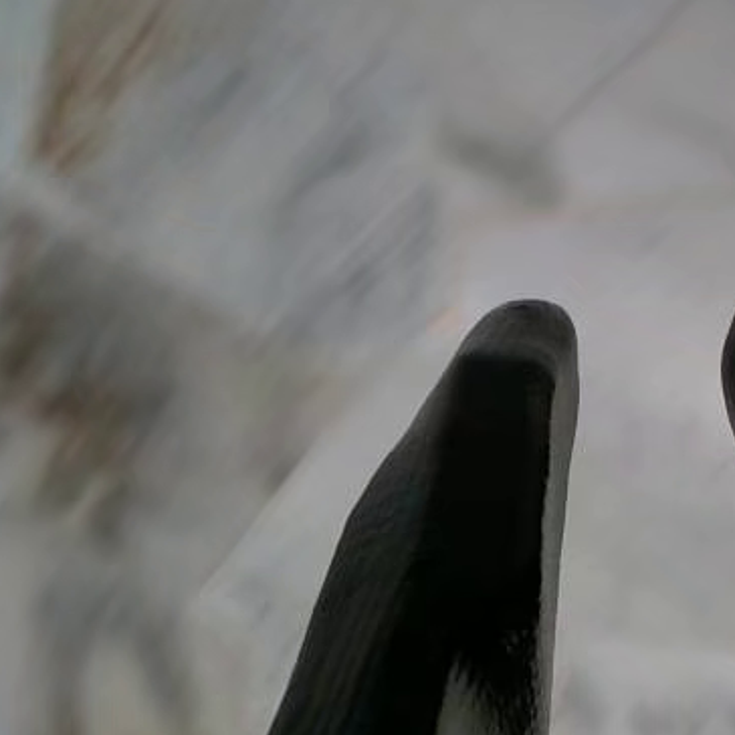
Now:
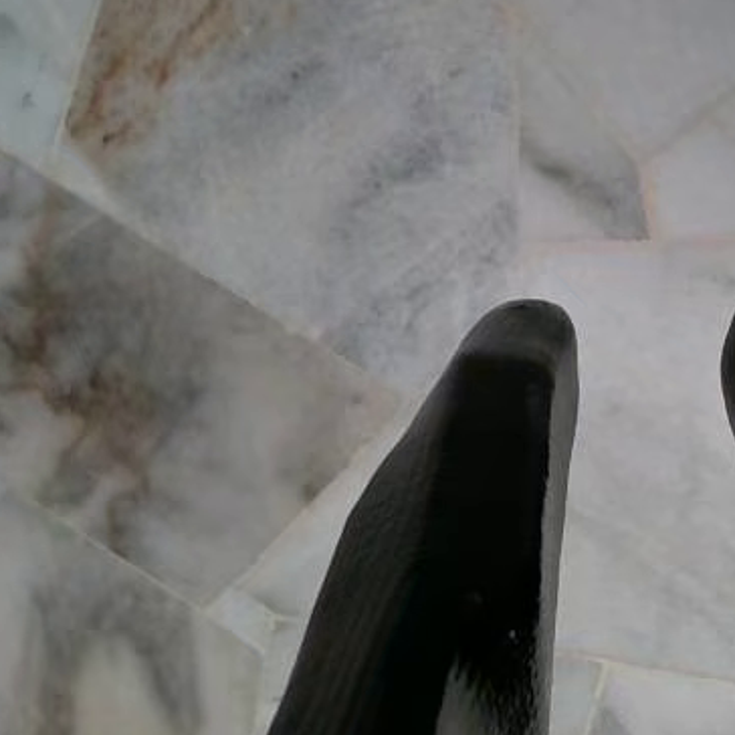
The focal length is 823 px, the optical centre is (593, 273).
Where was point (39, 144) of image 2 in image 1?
[8, 166]
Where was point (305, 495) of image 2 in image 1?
[272, 483]
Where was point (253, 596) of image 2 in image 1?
[234, 585]
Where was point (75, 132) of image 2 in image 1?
[39, 152]
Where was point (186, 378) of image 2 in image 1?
[157, 377]
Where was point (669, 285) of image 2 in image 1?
[587, 251]
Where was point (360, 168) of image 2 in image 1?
[294, 164]
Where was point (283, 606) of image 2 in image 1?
[263, 593]
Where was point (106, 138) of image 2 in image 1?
[66, 155]
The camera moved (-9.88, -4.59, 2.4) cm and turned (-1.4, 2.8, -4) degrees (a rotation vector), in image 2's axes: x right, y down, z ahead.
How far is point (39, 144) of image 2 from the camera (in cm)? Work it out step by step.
Same point in image 1: (8, 166)
Lens distortion: small
Without the rotation = (8, 166) rotated by (1.4, -2.8, 4) degrees = (-47, 97)
Shift in x = -47 - 39 = -86 px
Pixels from centre = -47 - 593 = -640 px
Depth = (focal length × move right - pixels from centre × move ahead) / shift = (823 × (-9.88) - (-640) × 2.4) / (-86) = (-8131.24 - (-1536)) / (-86) = -6595.24 / (-86) = 76.7 cm
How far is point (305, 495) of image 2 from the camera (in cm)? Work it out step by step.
Same point in image 1: (272, 483)
Lens distortion: small
Without the rotation = (272, 483) rotated by (1.4, -2.8, 4) degrees = (213, 441)
Shift in x = 213 - 305 = -92 px
Pixels from centre = 213 - 593 = -380 px
Depth = (focal length × move right - pixels from centre × move ahead) / shift = (823 × (-9.88) - (-380) × 2.4) / (-92) = (-8131.24 - (-912)) / (-92) = -7219.24 / (-92) = 78.5 cm
